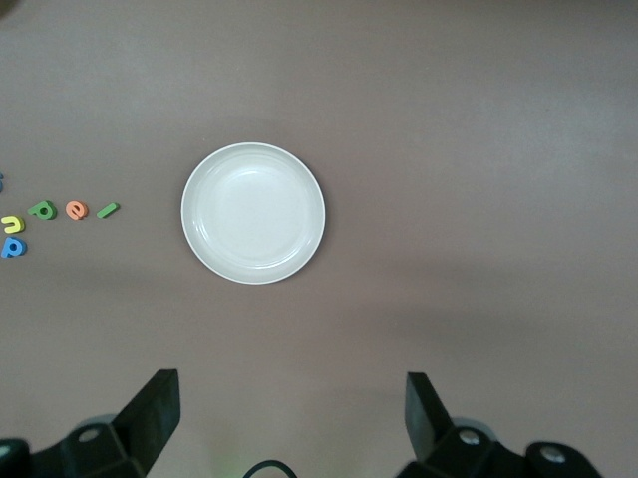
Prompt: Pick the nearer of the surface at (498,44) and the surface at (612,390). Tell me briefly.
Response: The surface at (498,44), by the look of it.

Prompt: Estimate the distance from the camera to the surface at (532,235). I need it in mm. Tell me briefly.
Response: Maybe 569 mm.

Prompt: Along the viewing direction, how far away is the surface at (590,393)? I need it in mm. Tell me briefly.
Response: Roughly 618 mm from the viewpoint.

